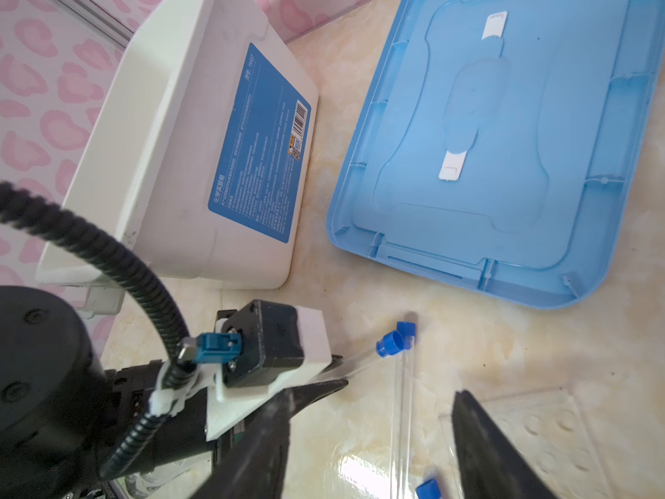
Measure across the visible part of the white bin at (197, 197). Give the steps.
Physical size ≈ 26.8 cm
Opposite edges: (101, 113), (309, 150)
Size in the image = sqrt((309 - 101)^2 + (150 - 113)^2) = 211 px
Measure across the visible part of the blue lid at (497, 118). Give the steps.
Physical size ≈ 25.9 cm
Opposite edges: (371, 85), (638, 155)
Size in the image = sqrt((638 - 371)^2 + (155 - 85)^2) = 276 px
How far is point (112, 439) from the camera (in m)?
0.15
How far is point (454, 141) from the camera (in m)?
0.26
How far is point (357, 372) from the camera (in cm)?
26.0
